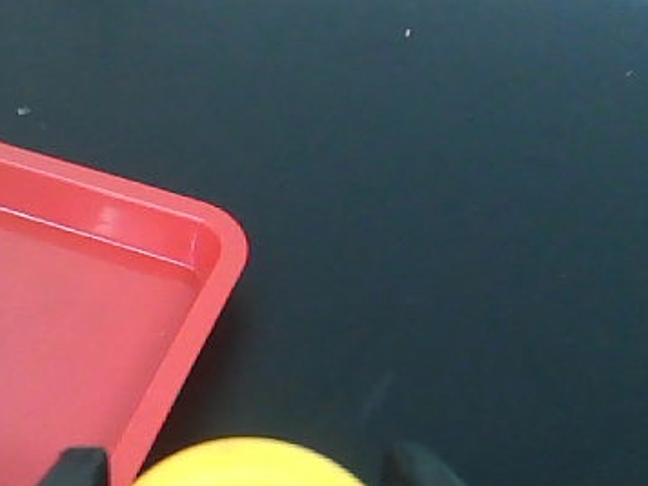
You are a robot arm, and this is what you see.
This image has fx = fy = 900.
What's the z-distance of the surface at (594, 161) from the camera? Answer in a sentence.
It's about 60.4 cm away.
What's the z-distance of the surface at (86, 457) from the camera? Answer in a sentence.
It's about 11.3 cm away.
What's the z-distance of the surface at (139, 31) from the camera? Answer in a sentence.
It's about 65.7 cm away.
What's the z-distance of the surface at (133, 82) from the camera? Answer in a sentence.
It's about 61.5 cm away.
What's the z-distance of the surface at (386, 24) from the camera? Answer in a sentence.
It's about 69.4 cm away.
